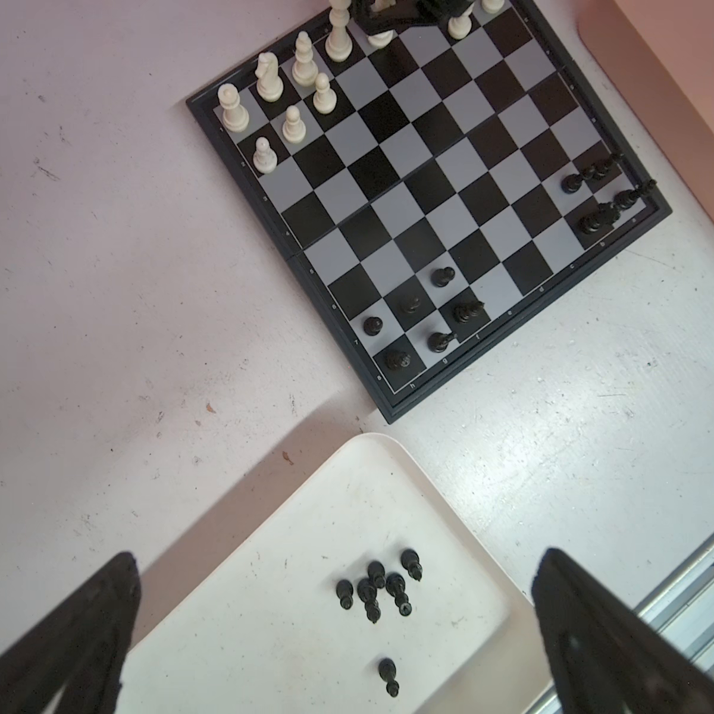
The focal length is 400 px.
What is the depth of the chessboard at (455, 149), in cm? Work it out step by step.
Real size ≈ 24.6 cm
Opposite edges: (286, 261), (578, 69)
Size in the image = √((578 - 286)² + (261 - 69)²) = 349 px
Depth = focal length · real size / size in the image = 400 · 24.6 / 349 = 28.2 cm
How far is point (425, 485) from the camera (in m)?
0.28
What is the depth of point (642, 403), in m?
0.30
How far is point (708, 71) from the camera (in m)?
0.31
